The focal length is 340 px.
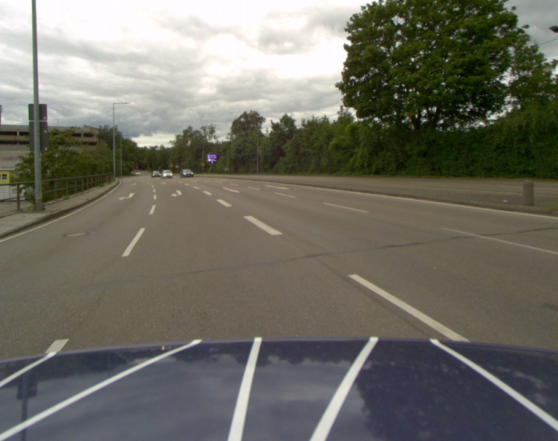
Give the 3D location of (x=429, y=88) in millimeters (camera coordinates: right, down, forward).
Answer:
(10910, -9657, 24474)

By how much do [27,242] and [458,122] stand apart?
2635 cm

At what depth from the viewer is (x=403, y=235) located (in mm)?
7789

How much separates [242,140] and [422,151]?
139 feet

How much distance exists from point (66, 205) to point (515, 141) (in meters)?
25.7

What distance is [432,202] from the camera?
42.4 ft

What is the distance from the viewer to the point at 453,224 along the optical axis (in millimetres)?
8950

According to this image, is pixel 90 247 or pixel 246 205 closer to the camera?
pixel 90 247

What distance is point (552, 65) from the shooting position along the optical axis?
69.4ft

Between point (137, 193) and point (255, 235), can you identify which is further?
point (137, 193)

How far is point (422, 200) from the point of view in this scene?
13.4 m

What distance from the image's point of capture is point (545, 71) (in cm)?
2150

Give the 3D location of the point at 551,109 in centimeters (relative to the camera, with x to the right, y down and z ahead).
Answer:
(1533, -636, 1958)

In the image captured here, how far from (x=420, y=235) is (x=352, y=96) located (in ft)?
79.2

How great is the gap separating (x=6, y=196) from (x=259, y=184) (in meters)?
59.1

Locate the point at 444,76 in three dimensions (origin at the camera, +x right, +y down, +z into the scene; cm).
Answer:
(1092, -955, 2223)

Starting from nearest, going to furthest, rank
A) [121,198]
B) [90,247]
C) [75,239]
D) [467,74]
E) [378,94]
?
[90,247]
[75,239]
[121,198]
[467,74]
[378,94]

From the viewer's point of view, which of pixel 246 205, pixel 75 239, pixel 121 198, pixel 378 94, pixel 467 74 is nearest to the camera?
pixel 75 239

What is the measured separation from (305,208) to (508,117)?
16.3m

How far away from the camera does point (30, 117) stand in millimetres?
11207

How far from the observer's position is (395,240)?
24.0 feet

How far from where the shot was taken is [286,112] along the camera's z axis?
54.3 m
